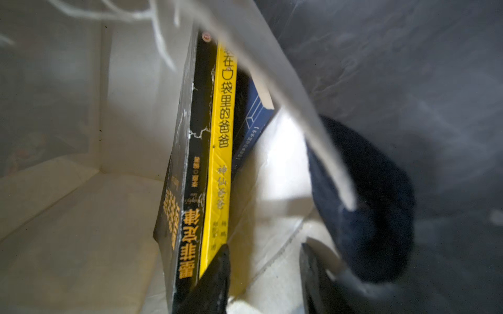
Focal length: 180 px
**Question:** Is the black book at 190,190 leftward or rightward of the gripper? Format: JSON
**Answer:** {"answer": "left"}

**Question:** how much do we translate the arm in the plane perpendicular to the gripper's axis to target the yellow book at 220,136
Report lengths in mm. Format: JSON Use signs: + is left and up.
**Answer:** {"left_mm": 24, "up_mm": 49}

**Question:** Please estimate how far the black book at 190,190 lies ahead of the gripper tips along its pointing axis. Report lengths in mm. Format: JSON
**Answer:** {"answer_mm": 19}

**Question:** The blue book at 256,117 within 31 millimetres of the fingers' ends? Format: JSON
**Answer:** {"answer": false}

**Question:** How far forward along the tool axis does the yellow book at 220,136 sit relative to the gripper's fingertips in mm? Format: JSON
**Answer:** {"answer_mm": 37}

